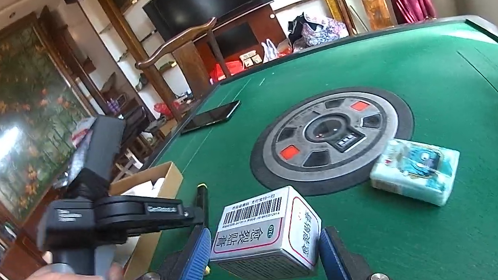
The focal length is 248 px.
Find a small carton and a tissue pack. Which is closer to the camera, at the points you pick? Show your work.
Small carton: at (267, 239), depth: about 9.8 cm
Tissue pack: at (416, 171), depth: about 17.9 cm
Depths: 9.8 < 17.9
Closer: small carton
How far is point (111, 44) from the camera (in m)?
2.33
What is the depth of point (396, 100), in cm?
29.2
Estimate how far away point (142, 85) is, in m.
2.71
